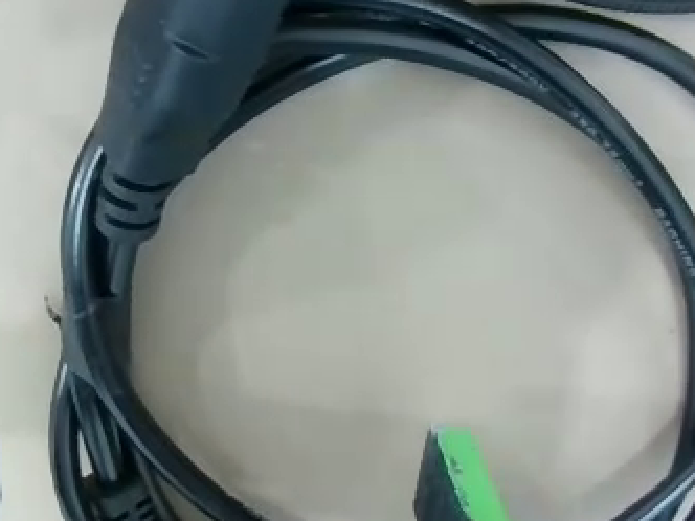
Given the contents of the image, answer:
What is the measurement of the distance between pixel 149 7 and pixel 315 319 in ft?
0.252

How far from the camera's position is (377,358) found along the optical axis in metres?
0.161

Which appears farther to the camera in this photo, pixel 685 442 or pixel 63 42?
pixel 685 442

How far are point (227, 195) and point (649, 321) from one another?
9.7 cm

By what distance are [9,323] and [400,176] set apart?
0.089 meters

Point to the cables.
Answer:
(199, 30)

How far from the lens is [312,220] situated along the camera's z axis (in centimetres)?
15.0

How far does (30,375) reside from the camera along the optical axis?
15.7 centimetres

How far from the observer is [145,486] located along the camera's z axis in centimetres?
15.8

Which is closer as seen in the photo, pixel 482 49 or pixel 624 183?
pixel 482 49

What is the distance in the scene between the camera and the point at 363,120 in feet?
0.473

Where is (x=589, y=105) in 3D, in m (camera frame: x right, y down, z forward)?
(0.045, -0.028, 0.134)

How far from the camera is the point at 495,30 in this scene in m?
0.129

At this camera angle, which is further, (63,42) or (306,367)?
(306,367)

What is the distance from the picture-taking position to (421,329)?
0.524 ft

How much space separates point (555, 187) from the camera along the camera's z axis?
5.96 inches

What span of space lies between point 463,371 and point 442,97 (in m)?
0.059

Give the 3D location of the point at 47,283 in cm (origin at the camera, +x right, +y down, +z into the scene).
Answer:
(-6.3, 0.5, 15.1)
